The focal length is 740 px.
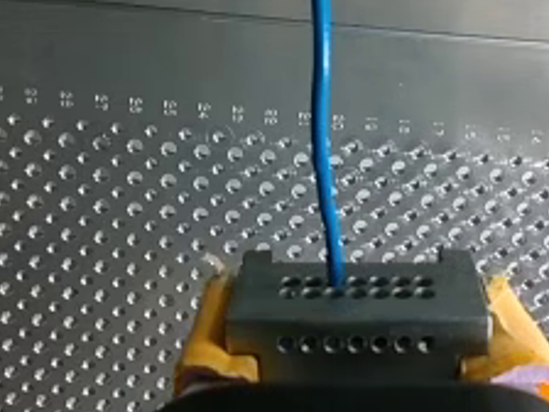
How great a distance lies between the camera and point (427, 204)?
17.78 inches

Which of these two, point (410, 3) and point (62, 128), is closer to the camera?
point (410, 3)

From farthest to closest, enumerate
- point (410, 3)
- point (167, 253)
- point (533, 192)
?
point (167, 253) → point (533, 192) → point (410, 3)

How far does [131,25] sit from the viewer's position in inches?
16.96

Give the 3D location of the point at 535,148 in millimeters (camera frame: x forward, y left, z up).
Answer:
(432, -157, 35)

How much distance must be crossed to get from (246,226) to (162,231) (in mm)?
52

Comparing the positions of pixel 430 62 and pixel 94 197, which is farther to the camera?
pixel 94 197

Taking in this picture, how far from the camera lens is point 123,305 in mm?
487

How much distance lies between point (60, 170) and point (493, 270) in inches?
10.84

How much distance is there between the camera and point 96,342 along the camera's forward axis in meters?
0.497

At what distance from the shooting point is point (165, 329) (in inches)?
19.45

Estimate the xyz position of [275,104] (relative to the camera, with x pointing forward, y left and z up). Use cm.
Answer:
(43.8, -0.1, 6.0)

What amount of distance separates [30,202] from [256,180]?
14.0 cm

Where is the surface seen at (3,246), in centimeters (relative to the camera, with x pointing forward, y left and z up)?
(48.0, 16.8, -2.5)

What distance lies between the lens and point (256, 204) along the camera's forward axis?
45.8 centimetres

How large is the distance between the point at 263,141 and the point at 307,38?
6.7cm

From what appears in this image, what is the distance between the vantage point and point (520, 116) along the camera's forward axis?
0.427m

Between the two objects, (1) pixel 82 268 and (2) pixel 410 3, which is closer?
(2) pixel 410 3

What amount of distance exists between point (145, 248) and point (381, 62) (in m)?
0.186

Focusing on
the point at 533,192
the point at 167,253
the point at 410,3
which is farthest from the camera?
the point at 167,253

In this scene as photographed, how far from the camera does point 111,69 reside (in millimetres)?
440

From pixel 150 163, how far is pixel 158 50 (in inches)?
2.70

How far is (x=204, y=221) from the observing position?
1.523 ft
